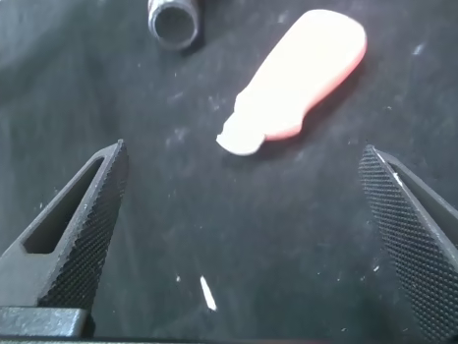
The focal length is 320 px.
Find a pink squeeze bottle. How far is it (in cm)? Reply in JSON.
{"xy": [305, 74], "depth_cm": 21.6}
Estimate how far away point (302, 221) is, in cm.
19.6
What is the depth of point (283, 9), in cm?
28.3
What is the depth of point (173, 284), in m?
0.214
